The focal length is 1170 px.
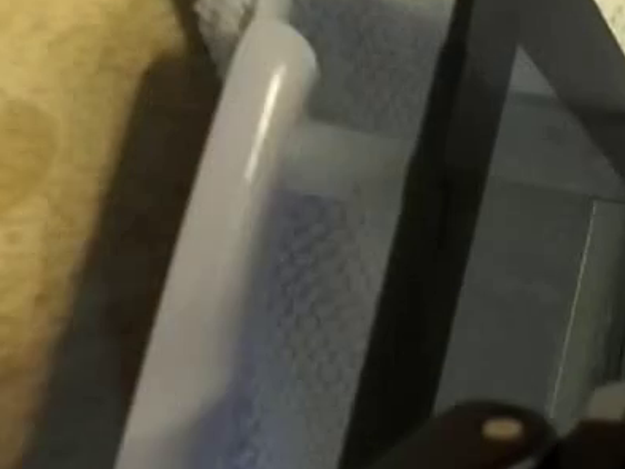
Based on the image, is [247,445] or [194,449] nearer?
[194,449]

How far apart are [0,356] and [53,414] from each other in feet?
0.055

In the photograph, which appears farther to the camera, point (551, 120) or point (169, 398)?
point (551, 120)

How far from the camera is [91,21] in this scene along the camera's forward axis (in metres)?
0.219

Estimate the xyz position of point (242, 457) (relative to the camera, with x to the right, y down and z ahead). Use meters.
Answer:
(-0.013, 0.043, 0.236)

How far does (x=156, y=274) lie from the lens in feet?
0.778

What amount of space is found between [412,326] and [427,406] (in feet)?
0.055

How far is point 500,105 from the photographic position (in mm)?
219

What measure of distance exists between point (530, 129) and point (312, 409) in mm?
77

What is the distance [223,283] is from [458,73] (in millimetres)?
55

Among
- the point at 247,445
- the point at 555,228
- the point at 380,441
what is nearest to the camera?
the point at 380,441

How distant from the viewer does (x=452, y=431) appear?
0.398 ft

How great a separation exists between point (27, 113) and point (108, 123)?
1.7 cm

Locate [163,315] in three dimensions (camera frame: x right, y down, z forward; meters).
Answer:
(-0.024, 0.014, 0.207)

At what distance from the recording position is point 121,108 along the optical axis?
226 mm

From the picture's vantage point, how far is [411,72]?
10.60 inches

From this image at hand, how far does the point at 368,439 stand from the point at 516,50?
0.079 m

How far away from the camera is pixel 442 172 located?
0.202m

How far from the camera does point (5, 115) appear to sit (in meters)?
0.208

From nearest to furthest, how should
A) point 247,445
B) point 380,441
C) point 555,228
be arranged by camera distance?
1. point 380,441
2. point 247,445
3. point 555,228

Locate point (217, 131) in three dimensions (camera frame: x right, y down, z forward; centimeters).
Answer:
(-1.6, -1.8, 20.9)

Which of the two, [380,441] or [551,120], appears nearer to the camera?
[380,441]

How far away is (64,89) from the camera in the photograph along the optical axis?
21.6 centimetres
